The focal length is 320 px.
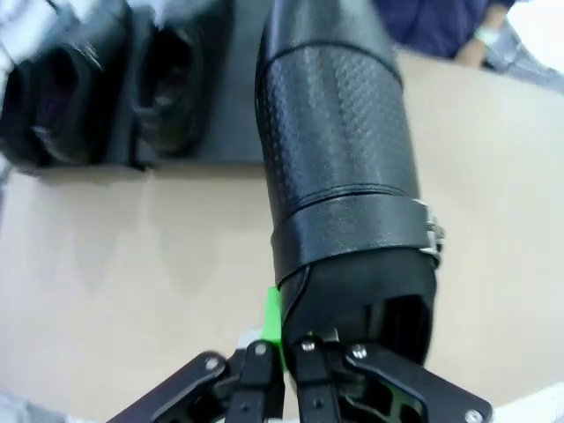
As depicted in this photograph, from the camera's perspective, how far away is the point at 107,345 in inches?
13.74

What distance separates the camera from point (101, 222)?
39.7cm

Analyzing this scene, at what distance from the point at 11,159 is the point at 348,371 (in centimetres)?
44.4

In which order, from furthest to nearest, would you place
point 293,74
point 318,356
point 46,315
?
1. point 46,315
2. point 293,74
3. point 318,356

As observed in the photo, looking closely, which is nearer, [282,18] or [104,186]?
[282,18]

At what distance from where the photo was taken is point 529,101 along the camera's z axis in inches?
19.71

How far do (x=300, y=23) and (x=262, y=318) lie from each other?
32.4 centimetres

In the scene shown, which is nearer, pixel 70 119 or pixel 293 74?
pixel 293 74

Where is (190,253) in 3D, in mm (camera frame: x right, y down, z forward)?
(-119, 45, 390)

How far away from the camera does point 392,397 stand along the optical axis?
7.9 cm

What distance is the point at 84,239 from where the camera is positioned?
1.278 feet

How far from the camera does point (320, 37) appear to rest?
12.0cm

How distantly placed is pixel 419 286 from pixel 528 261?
451 millimetres

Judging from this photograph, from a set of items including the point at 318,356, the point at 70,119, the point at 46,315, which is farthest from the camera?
the point at 46,315

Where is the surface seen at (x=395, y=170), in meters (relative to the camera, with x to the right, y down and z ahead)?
(0.040, -0.017, 0.112)

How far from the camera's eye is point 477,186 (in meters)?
0.433

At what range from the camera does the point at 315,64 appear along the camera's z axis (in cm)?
11.8

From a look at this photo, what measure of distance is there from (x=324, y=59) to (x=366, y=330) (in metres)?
0.108

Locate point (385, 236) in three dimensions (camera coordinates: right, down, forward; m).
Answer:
(0.032, 0.006, 0.100)

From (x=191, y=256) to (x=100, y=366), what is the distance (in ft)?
0.653

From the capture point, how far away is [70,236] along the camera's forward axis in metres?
0.389

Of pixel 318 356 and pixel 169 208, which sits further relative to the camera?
pixel 169 208

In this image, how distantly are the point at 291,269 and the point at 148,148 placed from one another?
1.049 feet
